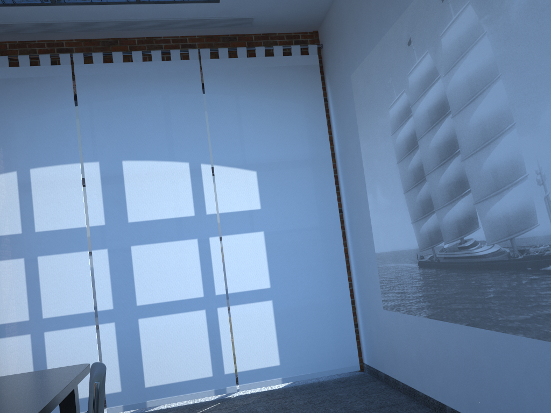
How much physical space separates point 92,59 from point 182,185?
1.69 meters

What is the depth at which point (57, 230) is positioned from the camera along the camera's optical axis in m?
4.85

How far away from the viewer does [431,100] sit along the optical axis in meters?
3.39

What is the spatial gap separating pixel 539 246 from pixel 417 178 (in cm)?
133

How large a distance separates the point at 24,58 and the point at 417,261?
440cm

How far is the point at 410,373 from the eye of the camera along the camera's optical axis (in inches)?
166

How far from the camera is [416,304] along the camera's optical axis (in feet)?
13.0

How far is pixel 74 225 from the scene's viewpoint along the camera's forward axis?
4888 millimetres

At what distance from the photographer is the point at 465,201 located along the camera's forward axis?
3.12m

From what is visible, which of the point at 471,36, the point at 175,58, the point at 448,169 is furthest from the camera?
the point at 175,58

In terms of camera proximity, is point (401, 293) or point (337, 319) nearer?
point (401, 293)

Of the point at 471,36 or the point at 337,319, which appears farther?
the point at 337,319

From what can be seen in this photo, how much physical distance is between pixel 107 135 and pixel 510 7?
155 inches

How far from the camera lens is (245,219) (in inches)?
205

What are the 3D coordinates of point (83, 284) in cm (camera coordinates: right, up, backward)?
(-195, -60, -485)

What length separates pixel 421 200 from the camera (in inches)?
145

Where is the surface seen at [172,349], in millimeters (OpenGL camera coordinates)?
(-1064, -1291, -4948)

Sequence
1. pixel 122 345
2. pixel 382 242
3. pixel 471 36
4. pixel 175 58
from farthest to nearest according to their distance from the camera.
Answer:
pixel 175 58
pixel 122 345
pixel 382 242
pixel 471 36

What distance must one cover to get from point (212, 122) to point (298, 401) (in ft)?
9.96

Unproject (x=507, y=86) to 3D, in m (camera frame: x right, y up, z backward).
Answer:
(1.27, 0.76, -2.62)

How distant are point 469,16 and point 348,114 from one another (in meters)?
2.16

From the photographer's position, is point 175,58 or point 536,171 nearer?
point 536,171

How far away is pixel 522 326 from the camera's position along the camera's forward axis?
271 cm
